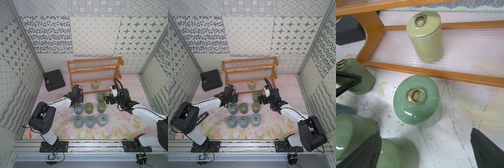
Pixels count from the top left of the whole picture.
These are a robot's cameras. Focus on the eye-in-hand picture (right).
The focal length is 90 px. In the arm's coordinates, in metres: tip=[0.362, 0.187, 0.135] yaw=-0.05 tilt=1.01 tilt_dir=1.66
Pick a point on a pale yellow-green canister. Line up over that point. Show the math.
Pale yellow-green canister: pixel (426, 40)
Where the gripper would land: (438, 138)
Error right in the picture ≈ -0.004 m
Error up in the picture ≈ 0.167 m
Picture right, in the arm's axes = (cos(yaw), sin(yaw)) = (cos(-0.05), sin(-0.05)) = (0.999, -0.050)
Picture up, in the arm's axes = (-sin(yaw), cos(yaw)) = (0.050, 0.999)
Move = error right * picture right + error up * picture up = -0.004 * (0.999, -0.050) + 0.167 * (0.050, 0.999) = (0.004, 0.167) m
Goal = tip + move = (0.362, 0.187) + (0.004, 0.167) = (0.366, 0.354) m
Distance to move = sqrt(0.004^2 + 0.167^2) = 0.167 m
Lined up already (within 0.02 m)? 0.167 >= 0.02, so no
